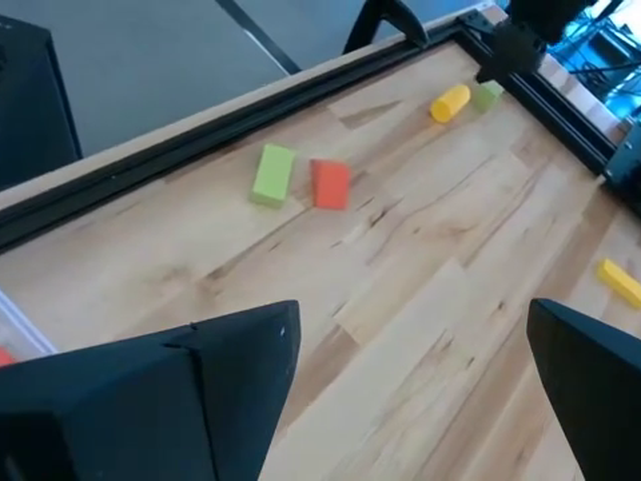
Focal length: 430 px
To put a marker next to the black frame rail located at [23, 221] on the side nearest the red block located at [333, 174], should it go on the right or left of the black frame rail located at [23, 221] in the photo? right
Seen from the camera, in which direction would pushing the red block located at [333, 174] sideways never bring it nearer to the black frame rail located at [23, 221]: right or left? right
